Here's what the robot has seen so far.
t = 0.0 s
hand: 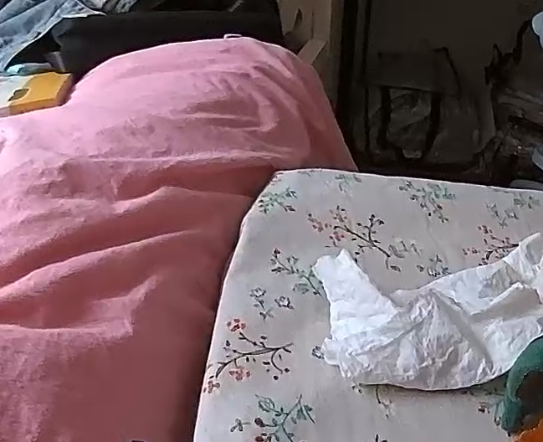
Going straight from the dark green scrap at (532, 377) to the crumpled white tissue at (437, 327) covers six centimetres.
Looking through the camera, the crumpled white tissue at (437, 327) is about twenty-six centimetres away.
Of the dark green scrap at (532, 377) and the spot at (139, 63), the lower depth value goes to the dark green scrap at (532, 377).
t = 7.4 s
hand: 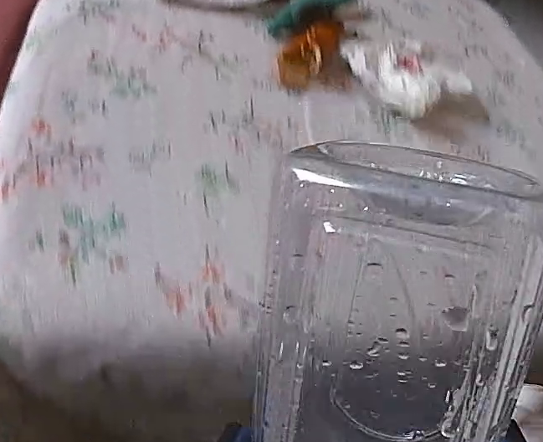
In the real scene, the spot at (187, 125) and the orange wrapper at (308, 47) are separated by eleven centimetres, point to point.
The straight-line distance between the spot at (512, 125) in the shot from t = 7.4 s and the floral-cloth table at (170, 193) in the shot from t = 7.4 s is thirty-one centimetres.
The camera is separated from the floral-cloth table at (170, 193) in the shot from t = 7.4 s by twenty-three centimetres.
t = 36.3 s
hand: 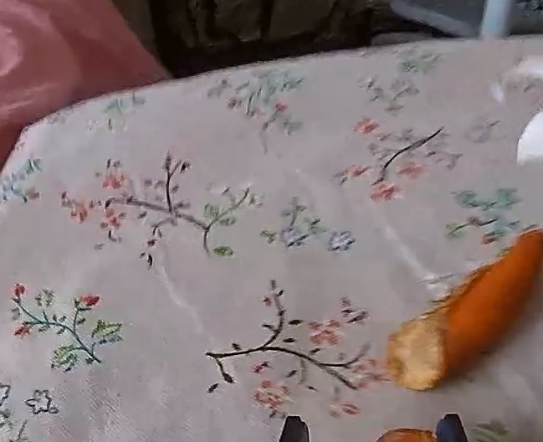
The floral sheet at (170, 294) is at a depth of eighteen centimetres.
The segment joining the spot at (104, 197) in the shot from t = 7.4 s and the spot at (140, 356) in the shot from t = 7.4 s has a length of seven centimetres.
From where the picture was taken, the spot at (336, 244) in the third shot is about nineteen centimetres away.
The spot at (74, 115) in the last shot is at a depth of twenty-five centimetres.
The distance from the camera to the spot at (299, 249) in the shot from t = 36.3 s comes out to nineteen centimetres.
